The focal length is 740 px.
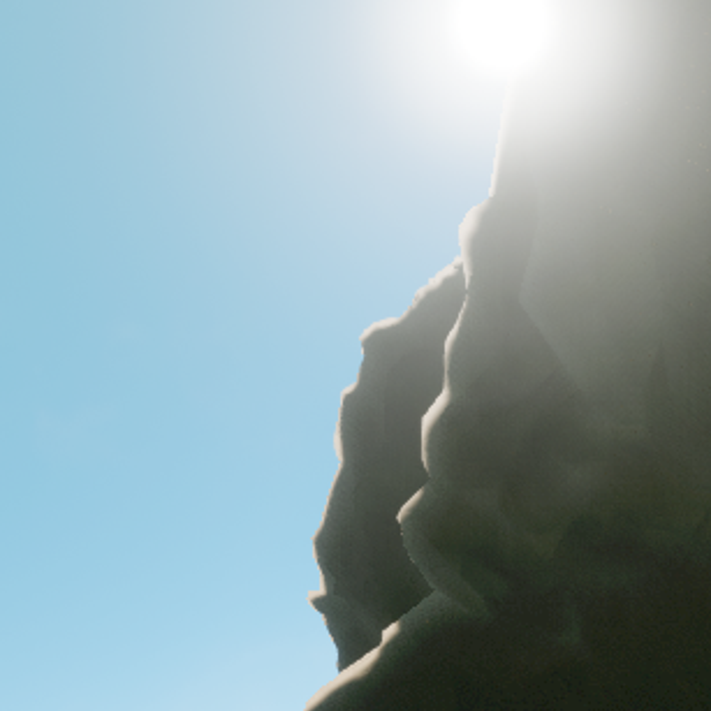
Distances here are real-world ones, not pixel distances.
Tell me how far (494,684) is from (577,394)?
4.34 meters

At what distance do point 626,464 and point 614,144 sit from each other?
3.95 m

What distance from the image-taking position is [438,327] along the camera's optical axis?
4471 cm

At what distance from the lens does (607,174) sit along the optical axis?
5.88 meters

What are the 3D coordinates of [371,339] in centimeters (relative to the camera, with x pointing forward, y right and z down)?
(4605, 81, -60)

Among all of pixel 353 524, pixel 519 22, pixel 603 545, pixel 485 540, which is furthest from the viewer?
pixel 353 524

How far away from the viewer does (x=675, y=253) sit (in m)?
5.71

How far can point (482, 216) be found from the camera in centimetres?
894

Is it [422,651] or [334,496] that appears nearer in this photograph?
[422,651]

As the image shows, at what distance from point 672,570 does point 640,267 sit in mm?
4034

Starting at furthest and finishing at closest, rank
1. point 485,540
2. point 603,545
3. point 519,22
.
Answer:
point 485,540 → point 603,545 → point 519,22

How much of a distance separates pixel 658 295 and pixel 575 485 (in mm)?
3061

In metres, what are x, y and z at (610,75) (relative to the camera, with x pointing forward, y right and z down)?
(5.45, 1.63, -1.76)

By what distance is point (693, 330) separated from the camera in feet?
19.4

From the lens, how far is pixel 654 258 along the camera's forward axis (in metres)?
5.95

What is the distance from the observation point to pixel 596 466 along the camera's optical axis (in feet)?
28.4

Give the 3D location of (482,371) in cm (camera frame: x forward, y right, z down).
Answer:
(944, 153, 29)

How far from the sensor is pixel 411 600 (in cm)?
3803

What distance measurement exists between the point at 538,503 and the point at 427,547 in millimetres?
1608

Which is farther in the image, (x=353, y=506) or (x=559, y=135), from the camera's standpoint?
(x=353, y=506)

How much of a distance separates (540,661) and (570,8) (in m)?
7.80

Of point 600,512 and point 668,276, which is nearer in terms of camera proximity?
point 668,276

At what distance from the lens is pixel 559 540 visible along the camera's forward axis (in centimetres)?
923
